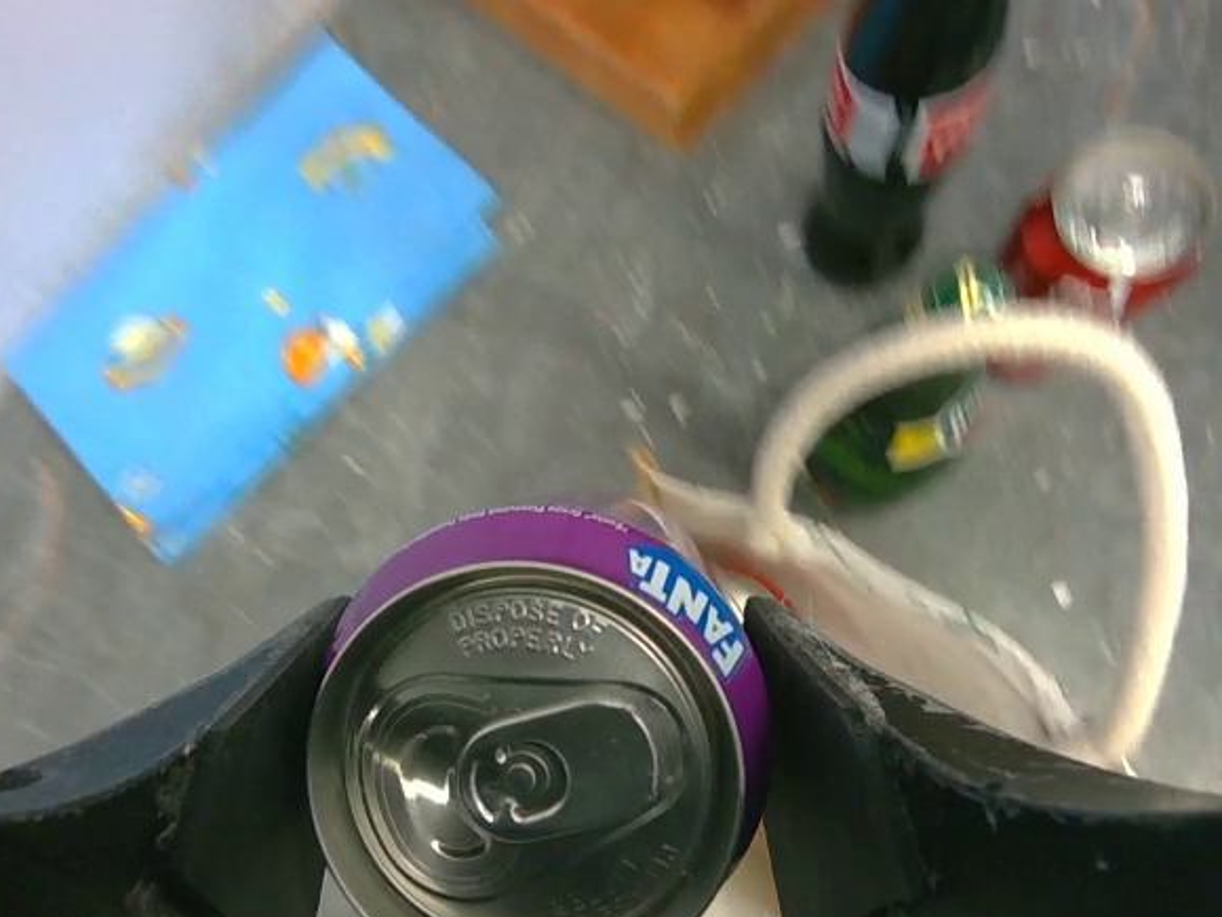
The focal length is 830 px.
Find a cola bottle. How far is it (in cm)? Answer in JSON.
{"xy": [911, 83], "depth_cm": 28.3}
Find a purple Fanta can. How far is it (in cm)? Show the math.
Pixel: (540, 732)
Edge pixels: (311, 757), (766, 741)
Span in the image = sqrt((766 - 311)**2 + (757 - 741)**2) = 455 px
Real span ~ 5.7 cm
Distance from the camera = focal length * real span / span in the image = 830 * 5.7 / 455 = 10.4 cm
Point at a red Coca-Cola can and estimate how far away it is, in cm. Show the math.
Pixel: (1117, 230)
Edge pixels: (1058, 173), (1170, 285)
Span in the image = sqrt((1170 - 1058)**2 + (285 - 173)**2) = 158 px
Real span ~ 5.9 cm
Distance from the camera = focal length * real span / span in the image = 830 * 5.9 / 158 = 31.0 cm
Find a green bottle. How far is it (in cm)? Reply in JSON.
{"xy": [907, 433], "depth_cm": 29.5}
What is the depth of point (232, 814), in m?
0.084
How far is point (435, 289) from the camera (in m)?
0.471
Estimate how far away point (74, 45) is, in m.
0.442
